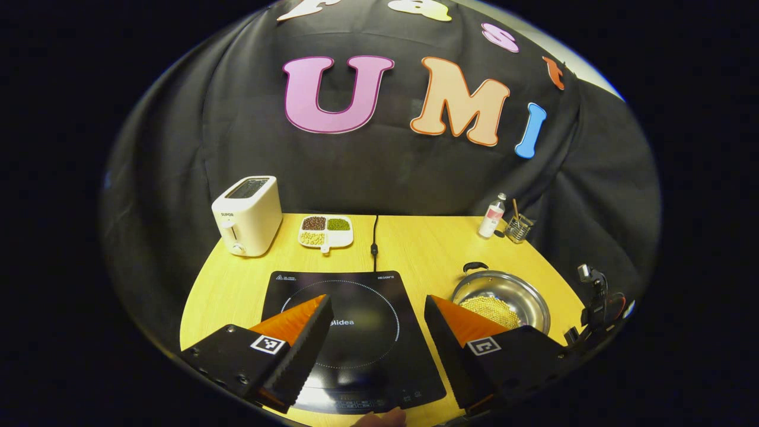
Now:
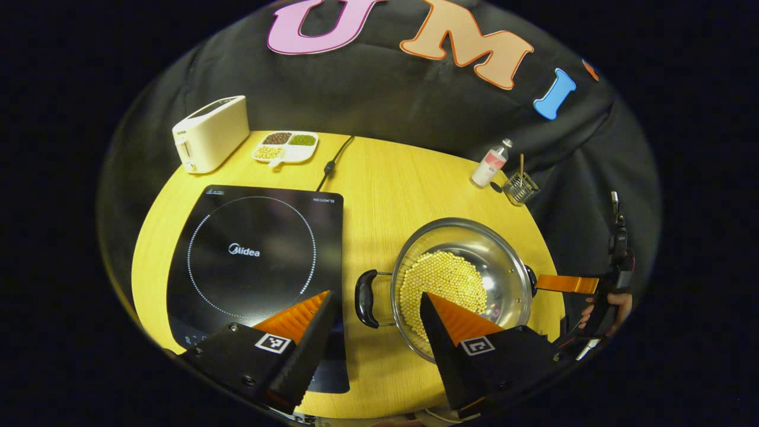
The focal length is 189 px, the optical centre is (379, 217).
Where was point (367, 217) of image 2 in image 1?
[415, 284]
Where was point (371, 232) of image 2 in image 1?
[421, 294]
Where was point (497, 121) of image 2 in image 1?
[489, 176]
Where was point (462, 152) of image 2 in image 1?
[466, 211]
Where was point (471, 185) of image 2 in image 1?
[479, 239]
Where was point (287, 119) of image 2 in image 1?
[313, 200]
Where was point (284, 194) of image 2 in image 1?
[351, 276]
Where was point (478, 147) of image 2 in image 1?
[477, 203]
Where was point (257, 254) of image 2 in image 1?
[351, 323]
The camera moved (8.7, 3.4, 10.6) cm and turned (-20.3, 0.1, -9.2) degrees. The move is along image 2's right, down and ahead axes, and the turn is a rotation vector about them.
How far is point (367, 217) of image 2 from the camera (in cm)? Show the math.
Same point in image 1: (415, 284)
Lens distortion: too large to triangulate
Depth: about 34.4 cm
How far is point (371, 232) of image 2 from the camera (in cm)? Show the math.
Same point in image 1: (421, 294)
Lens distortion: too large to triangulate
Depth: about 32.5 cm
